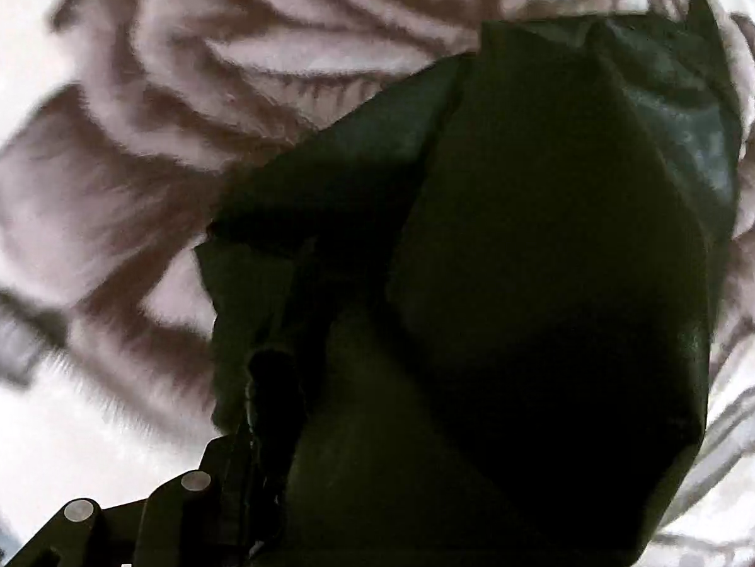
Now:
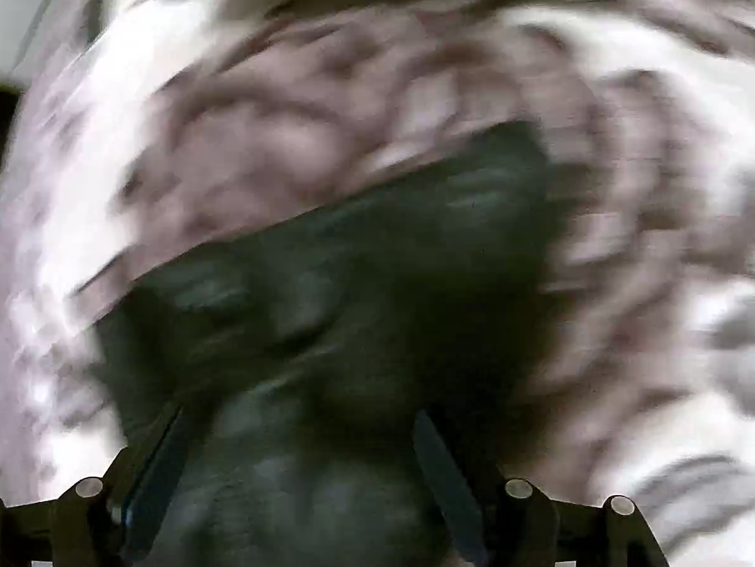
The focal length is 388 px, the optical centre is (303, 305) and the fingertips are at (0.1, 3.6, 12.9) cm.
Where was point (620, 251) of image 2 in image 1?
[743, 176]
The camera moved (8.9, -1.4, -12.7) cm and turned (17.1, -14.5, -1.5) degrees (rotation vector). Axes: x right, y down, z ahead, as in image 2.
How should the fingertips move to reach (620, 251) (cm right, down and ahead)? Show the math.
Match in image 1: (743, 176)
Lens distortion: too large to triangulate
Estimated depth ≈ 17.1 cm
Right of the camera ≈ 18.8 cm
Down from the camera ≈ -3.2 cm
From the fingertips = (right, down, depth) - fingertips = (18.8, -3.2, 17.1) - (0.1, 3.6, 12.9) = (18.7, -6.8, 4.2) cm
Would closing now pinch that exact spot? no
